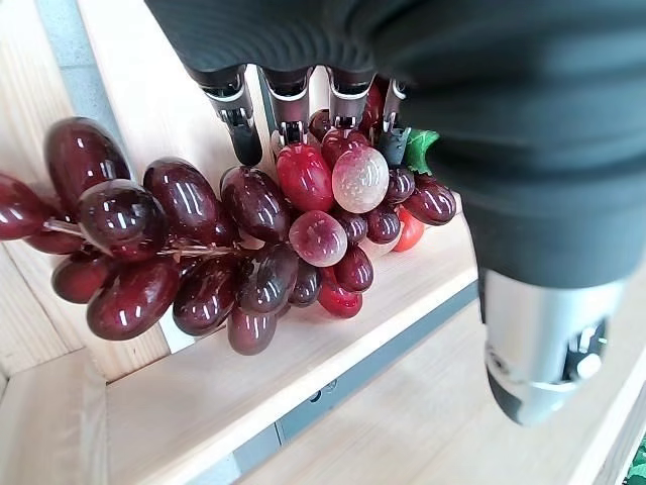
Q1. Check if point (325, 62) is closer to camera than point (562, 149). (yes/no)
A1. No.

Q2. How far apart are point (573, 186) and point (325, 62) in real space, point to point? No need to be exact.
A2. 58 mm.

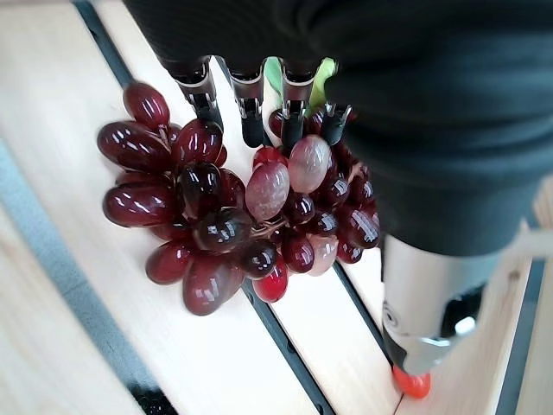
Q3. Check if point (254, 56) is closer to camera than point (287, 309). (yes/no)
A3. Yes.

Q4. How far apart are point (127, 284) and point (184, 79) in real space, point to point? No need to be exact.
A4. 109 mm.

